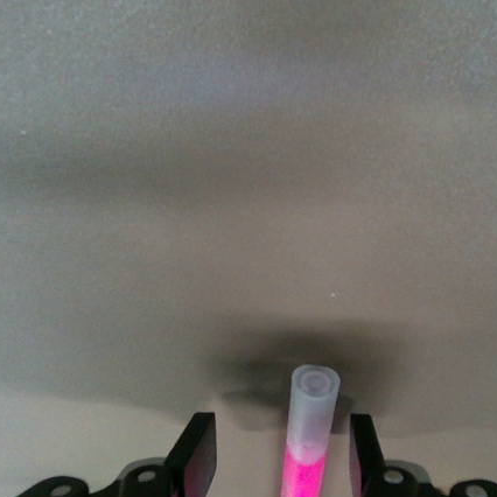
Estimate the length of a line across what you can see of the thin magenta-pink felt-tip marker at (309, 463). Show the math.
Physical size ≈ 1.5 cm
Edge pixels: (283, 460), (325, 466)
Apparent size = √((325 − 283)² + (466 − 460)²) = 42 px
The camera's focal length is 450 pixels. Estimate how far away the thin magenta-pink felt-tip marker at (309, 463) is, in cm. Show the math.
Depth = focal length × physical size ÷ apparent size = 450 × 1.5 ÷ 42 = 16.1 cm
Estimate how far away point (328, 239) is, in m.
0.119
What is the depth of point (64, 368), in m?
0.157
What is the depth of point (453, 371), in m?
0.143
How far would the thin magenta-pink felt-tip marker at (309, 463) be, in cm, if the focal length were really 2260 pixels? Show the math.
Depth = focal length × physical size ÷ apparent size = 2260 × 1.5 ÷ 42 = 80.7 cm
